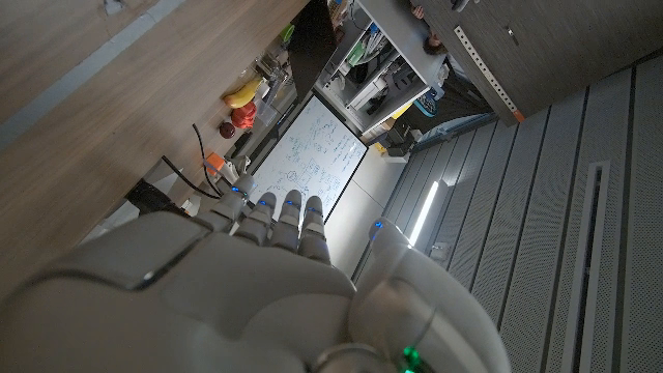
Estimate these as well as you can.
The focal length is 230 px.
(1) i need the depth for the spot at x=390, y=54
(in m)
Solution: 1.89 m
(2) Would you say the spot at x=585, y=198 lies more than 0.8 m from where the camera is?
Solution: yes
(3) Find the distance between the spot at x=104, y=51 and the camera. (in m)
Solution: 0.20 m
